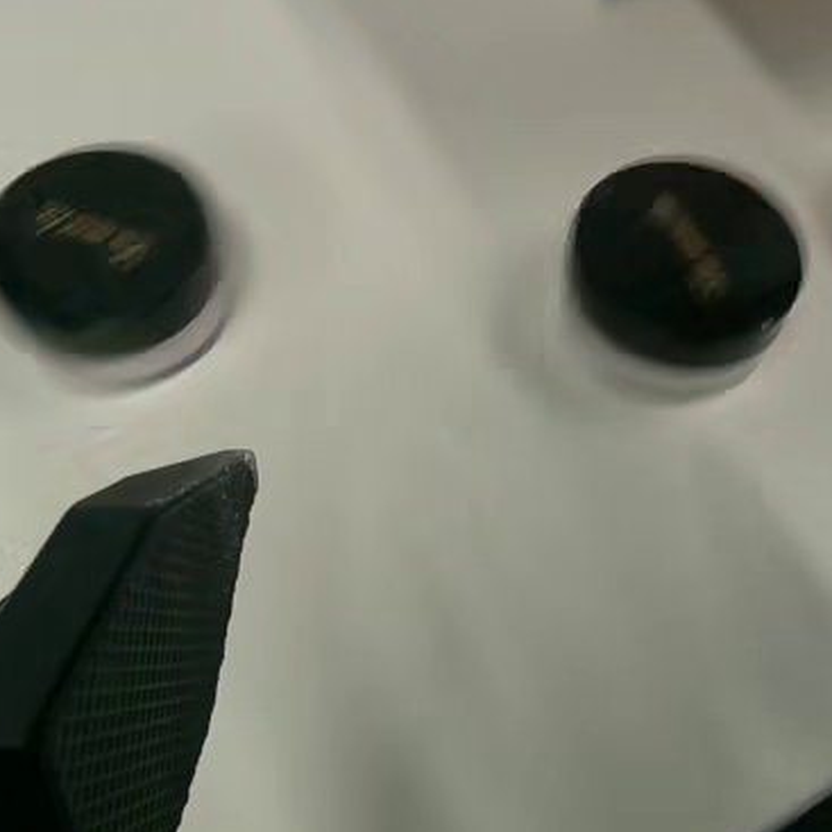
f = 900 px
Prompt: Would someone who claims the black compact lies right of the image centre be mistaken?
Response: No

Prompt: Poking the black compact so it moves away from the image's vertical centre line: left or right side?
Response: Left

